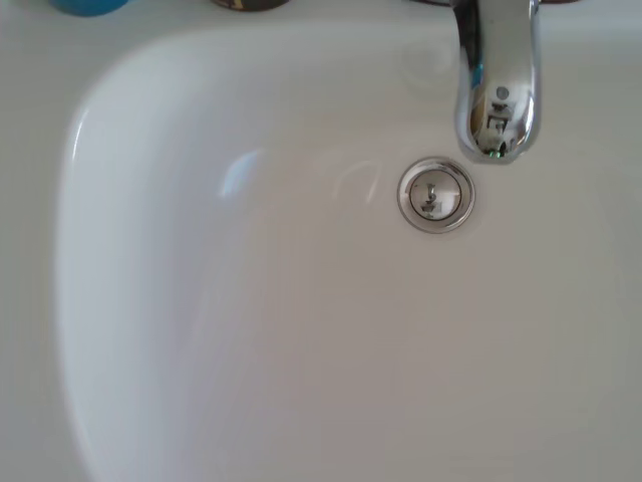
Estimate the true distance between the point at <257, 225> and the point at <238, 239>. It comes to 1.7 cm.
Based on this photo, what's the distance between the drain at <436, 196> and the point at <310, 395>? Roughly 17.1 cm.
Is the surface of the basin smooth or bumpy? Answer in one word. Smooth
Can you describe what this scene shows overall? This is a view looking down into a smooth white sink with a shiny chrome faucet and a round metal drain. A few objects, including a blue one, are only partly visible along the top edge. The basin itself looks empty.
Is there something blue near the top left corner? Yes, part of a blue object is visible near the top left corner.
